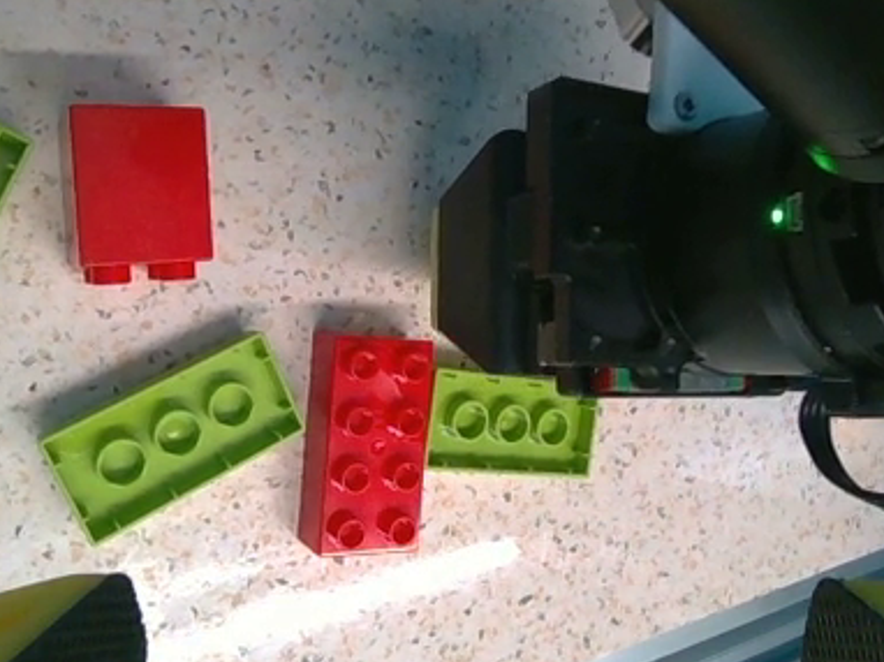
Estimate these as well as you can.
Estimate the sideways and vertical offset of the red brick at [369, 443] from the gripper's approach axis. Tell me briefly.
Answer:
Move 3.0 cm left and 8.5 cm down.
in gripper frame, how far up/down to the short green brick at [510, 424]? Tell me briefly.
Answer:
Go 10.1 cm down.
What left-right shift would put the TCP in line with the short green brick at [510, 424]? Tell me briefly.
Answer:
Just about 1.2 cm right.
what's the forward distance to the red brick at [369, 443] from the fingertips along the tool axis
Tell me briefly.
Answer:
14.5 cm from the fingertips.
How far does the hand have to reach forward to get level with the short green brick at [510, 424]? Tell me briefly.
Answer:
Approx. 17.8 cm.
